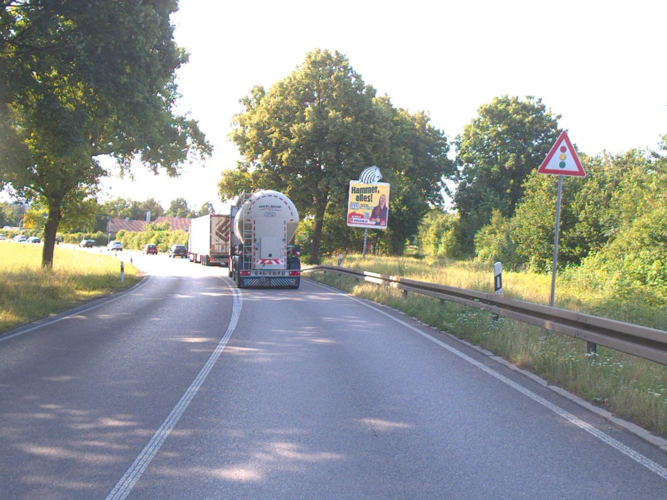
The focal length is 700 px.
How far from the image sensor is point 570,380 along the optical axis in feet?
26.4

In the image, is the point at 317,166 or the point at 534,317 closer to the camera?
the point at 534,317

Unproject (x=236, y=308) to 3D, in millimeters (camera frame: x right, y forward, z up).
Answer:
(-2516, 18253, -1442)

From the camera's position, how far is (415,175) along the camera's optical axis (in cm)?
7353

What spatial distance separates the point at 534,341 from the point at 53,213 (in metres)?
32.3

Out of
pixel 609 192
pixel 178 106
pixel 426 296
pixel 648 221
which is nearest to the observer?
pixel 426 296

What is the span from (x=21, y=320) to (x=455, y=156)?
2478 inches

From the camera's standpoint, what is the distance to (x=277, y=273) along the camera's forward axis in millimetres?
27605

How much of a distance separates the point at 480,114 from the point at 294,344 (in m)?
61.5

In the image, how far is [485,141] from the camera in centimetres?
6857

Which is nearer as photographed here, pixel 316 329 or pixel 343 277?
pixel 316 329

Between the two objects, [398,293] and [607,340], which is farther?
[398,293]

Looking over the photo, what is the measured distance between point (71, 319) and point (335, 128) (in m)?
30.9

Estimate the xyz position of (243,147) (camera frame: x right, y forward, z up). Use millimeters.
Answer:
(-6252, 48916, 6760)

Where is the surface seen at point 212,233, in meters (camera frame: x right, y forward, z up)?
(-9.52, 55.45, 1.21)

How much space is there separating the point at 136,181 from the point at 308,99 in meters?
12.3

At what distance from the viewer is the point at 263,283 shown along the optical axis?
27.5m

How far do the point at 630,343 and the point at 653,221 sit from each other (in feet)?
53.2

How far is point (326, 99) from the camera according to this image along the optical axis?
152ft

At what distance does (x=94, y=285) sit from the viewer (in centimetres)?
2778

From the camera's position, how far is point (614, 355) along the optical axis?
8389 millimetres

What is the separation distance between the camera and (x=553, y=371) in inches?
339

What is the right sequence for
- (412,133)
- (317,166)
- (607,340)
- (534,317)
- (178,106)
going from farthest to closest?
(412,133) → (317,166) → (178,106) → (534,317) → (607,340)
